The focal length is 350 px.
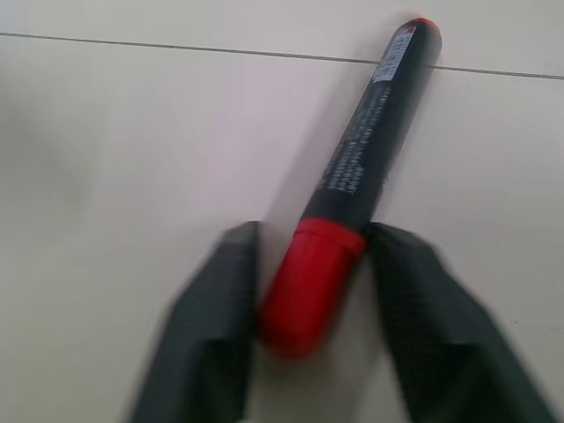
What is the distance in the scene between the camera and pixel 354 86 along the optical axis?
0.450 feet

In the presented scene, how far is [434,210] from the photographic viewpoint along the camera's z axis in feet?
0.340

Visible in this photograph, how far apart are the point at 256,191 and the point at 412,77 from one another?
6.1 centimetres

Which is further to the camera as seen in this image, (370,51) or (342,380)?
(370,51)

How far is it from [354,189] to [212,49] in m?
0.107

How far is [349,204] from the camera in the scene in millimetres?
89

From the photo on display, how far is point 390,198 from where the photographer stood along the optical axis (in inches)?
4.24

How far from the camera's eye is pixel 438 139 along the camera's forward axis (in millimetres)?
119

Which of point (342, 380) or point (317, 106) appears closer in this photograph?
point (342, 380)

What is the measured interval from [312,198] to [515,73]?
0.336 feet

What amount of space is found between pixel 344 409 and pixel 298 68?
0.124m

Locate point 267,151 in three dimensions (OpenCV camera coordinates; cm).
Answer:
(-0.4, -2.1, 12.3)

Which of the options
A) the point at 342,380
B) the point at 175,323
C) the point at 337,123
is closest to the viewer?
the point at 175,323

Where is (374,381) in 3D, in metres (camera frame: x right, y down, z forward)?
(0.023, 0.042, 0.085)

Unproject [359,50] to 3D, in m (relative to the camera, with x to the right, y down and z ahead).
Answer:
(0.034, -0.069, 0.148)

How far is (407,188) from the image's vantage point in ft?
0.357

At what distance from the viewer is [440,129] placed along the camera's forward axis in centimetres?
12.1

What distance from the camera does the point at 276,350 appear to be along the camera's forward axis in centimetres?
8.0

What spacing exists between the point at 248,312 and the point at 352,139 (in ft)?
0.186

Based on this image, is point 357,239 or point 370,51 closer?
point 357,239

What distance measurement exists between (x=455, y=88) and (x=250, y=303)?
11.2cm

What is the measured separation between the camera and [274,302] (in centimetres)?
8.3

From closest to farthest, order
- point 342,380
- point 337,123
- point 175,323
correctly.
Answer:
point 175,323
point 342,380
point 337,123
